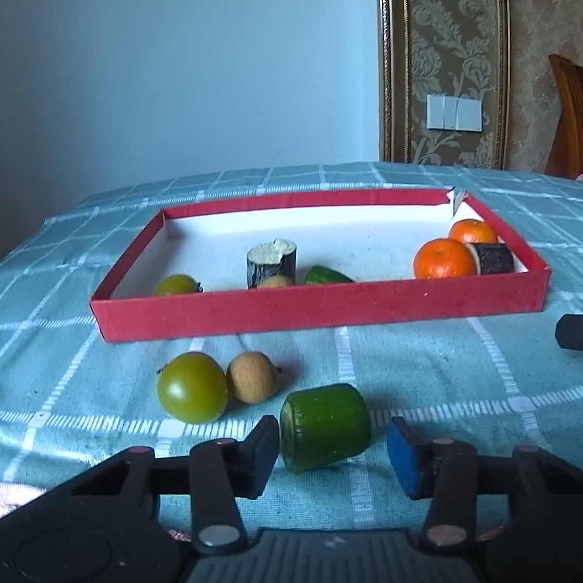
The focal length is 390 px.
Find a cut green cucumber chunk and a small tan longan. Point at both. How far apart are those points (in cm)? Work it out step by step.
Cut green cucumber chunk: at (326, 426), depth ≈ 14.9 cm
Small tan longan: at (252, 376), depth ≈ 18.4 cm
Gap across the image ≈ 3.9 cm
Depth gap = 18.4 - 14.9 = 3.5 cm
Straight-line distance = √(gap across the image² + depth gap²) = √(3.9² + 3.5²) = 5.2 cm
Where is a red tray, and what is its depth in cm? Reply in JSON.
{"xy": [314, 313], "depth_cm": 23.4}
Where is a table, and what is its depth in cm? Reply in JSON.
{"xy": [450, 365], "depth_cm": 21.3}
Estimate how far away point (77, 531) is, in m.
0.052
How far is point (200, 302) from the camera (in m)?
0.220
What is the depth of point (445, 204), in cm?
39.5
